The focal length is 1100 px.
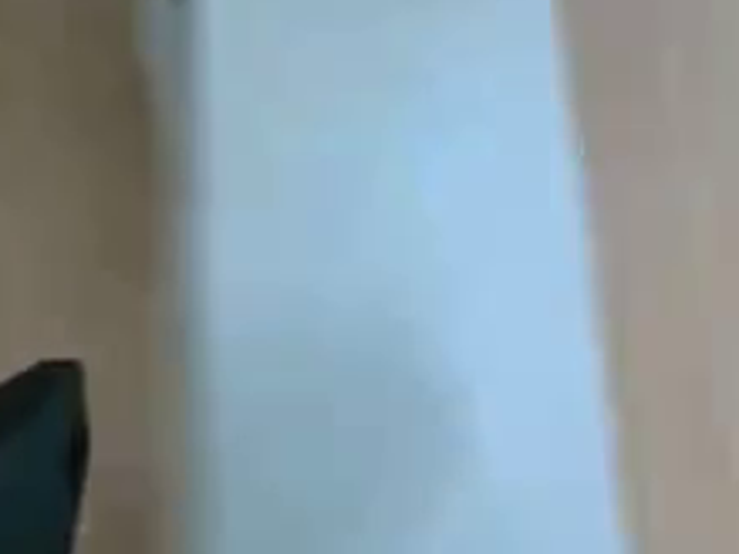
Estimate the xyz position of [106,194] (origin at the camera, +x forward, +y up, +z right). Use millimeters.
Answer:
(179, 14, -43)

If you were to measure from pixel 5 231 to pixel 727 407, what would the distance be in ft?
0.405

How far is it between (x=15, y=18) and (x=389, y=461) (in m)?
0.114

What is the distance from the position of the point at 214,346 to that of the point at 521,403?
3.3 cm

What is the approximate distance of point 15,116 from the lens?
0.590ft

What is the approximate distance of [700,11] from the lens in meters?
0.211

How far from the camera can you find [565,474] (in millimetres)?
118

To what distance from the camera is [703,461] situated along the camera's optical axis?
18.5 centimetres

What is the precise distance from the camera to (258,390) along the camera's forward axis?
0.112 meters

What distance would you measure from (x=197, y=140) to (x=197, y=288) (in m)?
0.017

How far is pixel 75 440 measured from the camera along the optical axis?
0.101m

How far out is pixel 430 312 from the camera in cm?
11.8

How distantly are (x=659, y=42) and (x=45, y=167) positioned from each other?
11.5 centimetres

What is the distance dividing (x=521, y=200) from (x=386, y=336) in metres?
0.023

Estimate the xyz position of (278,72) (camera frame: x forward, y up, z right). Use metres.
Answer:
(0.121, 0.023, -0.010)

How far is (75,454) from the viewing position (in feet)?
0.333

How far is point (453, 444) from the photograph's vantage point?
115 mm

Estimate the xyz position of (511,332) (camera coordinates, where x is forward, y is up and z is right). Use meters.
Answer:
(0.120, -0.006, 0.015)
